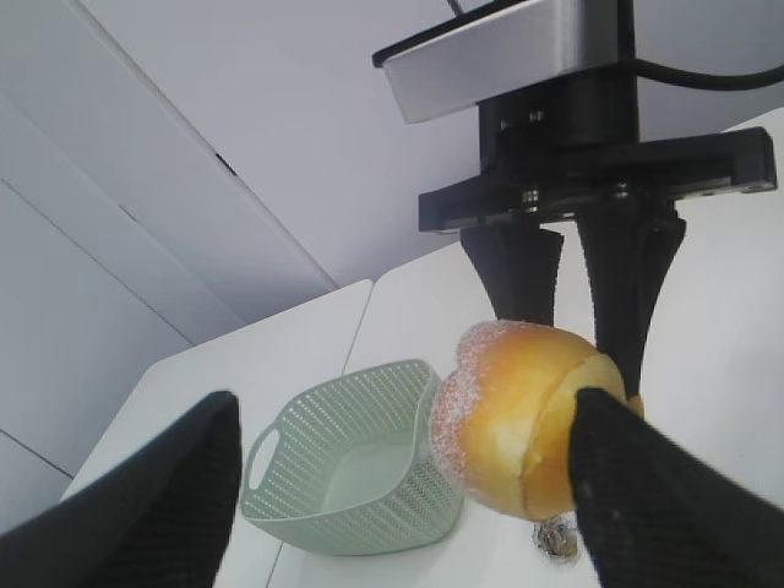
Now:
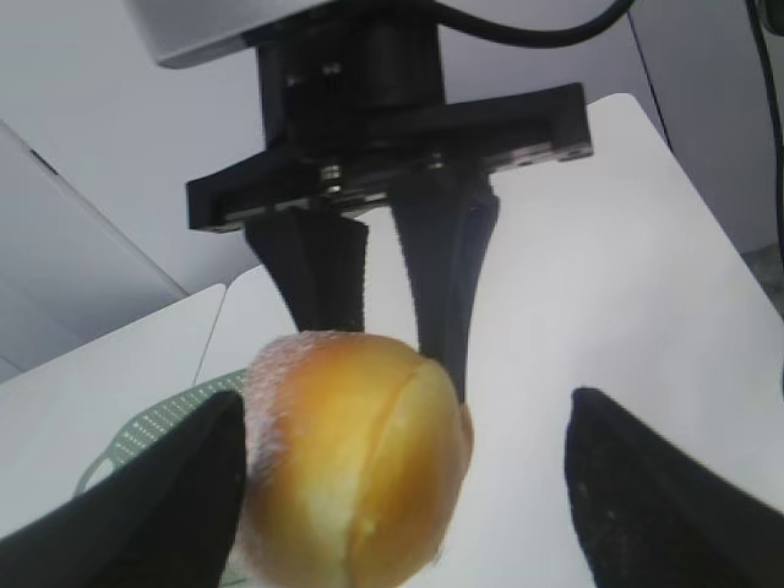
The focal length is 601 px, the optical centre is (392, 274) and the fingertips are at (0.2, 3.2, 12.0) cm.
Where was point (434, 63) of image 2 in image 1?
[629, 108]
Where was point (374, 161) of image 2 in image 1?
[568, 187]
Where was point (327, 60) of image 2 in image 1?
[533, 109]
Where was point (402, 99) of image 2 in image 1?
[596, 139]
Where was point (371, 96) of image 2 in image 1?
[569, 136]
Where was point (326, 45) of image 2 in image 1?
[533, 97]
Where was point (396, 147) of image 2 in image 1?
[588, 177]
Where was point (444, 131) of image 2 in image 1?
[632, 165]
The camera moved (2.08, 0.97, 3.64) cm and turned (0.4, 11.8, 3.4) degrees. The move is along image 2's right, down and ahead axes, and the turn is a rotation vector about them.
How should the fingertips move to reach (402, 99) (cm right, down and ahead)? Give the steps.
Same point in image 1: (596, 139)
Lens distortion: small
With the camera's turn undone = (596, 139) rotated by (-0.4, -11.8, -3.4) degrees = (457, 142)
Parallax in x = 457 - 402 = 55 px
Pixels from centre = 457 - 392 = 65 px
Depth = (focal length * move right - pixels from centre * move ahead) / parallax = (601 * 2.08 - 65 * 3.64) / 55 = (1250.08 - 236.6) / 55 = 1013.48 / 55 = 18.4 cm
Right of the camera = (x - centre x) * depth / focal length = (402 - 392) * 18.4 / 601 = 0.3 cm
Down from the camera = (y - centre y) * depth / focal length = (99 - 274) * 18.4 / 601 = -5.4 cm
From the fingertips = (right, down, depth) - fingertips = (0.3, -5.4, 18.4) - (0.2, 3.2, 12.0) = (0.1, -8.6, 6.4) cm
Between the fingers? no
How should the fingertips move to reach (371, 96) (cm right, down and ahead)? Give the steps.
Same point in image 1: (569, 136)
Lens distortion: small
With the camera's turn undone = (569, 136) rotated by (-0.4, -11.8, -3.4) degrees = (432, 139)
Parallax in x = 432 - 371 = 61 px
Pixels from centre = 432 - 392 = 40 px
Depth = (focal length * move right - pixels from centre * move ahead) / parallax = (601 * 2.08 - 40 * 3.64) / 61 = (1250.08 - 145.6) / 61 = 1104.48 / 61 = 18.1 cm
Right of the camera = (x - centre x) * depth / focal length = (371 - 392) * 18.1 / 601 = -0.6 cm
Down from the camera = (y - centre y) * depth / focal length = (96 - 274) * 18.1 / 601 = -5.4 cm
From the fingertips = (right, down, depth) - fingertips = (-0.6, -5.4, 18.1) - (0.2, 3.2, 12.0) = (-0.8, -8.6, 6.1) cm
Between the fingers? no
